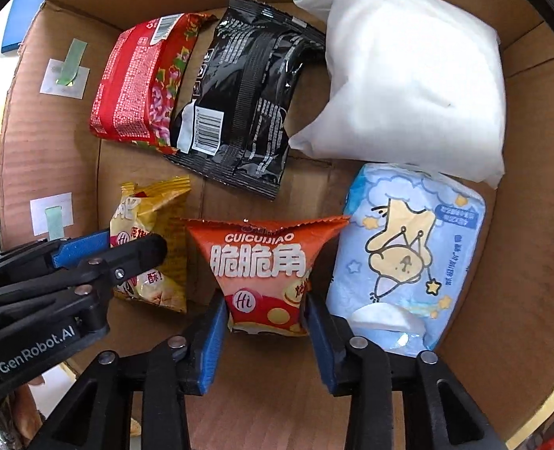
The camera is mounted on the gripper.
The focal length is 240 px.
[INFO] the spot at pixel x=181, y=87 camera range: 13.5 cm
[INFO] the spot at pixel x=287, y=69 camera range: 10.0 cm
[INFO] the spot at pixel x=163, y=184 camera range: 14.6 cm
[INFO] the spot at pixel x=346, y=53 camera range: 7.1 cm
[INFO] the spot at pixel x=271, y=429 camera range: 9.0 cm
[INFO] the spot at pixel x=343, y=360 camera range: 6.7 cm
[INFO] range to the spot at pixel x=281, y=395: 11.3 cm
